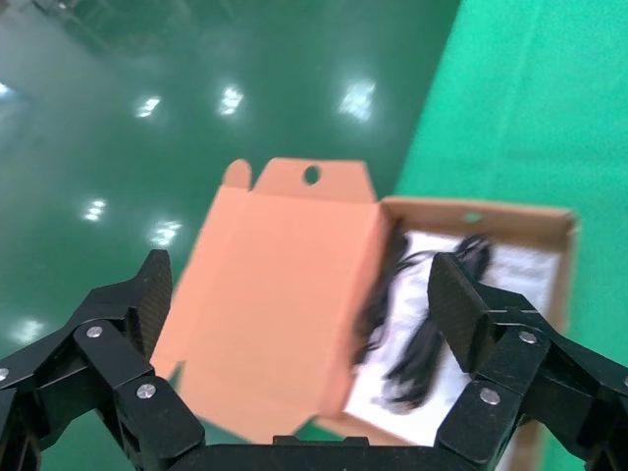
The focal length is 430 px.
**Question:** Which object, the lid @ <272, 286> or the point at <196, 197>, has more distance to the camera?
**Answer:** The point at <196, 197>.

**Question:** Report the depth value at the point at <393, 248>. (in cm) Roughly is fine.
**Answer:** 46 centimetres.

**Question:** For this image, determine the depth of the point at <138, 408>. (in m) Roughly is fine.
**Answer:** 0.08 metres.

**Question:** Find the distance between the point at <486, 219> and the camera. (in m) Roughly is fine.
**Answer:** 0.41 metres.

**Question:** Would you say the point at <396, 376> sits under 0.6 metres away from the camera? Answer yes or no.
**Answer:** Yes.

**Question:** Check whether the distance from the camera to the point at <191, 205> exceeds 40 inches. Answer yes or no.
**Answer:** No.

